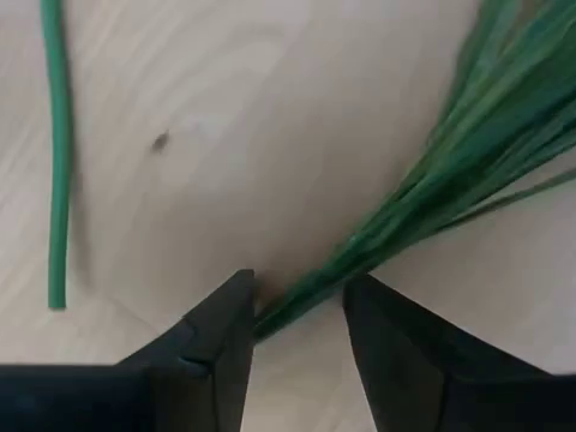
**Question:** What distance is there between the lone green stem at (59,157) and the spot at pixel (543,89) in m? Leave out the unit.
**Answer:** 0.120

**Question:** Can you measure the spot at pixel (207,145) to the spot at pixel (126,196) in m? Leave out the unit.
**Answer:** 0.026

**Question:** What is the Euclidean distance between the spot at pixel (9,216) and the spot at pixel (103,83) in m? Leave out the unit.
**Answer:** 0.046

**Question:** what is distance of the spot at pixel (103,83) to the camera
Measure in m. Leave out the unit.
**Answer:** 0.096

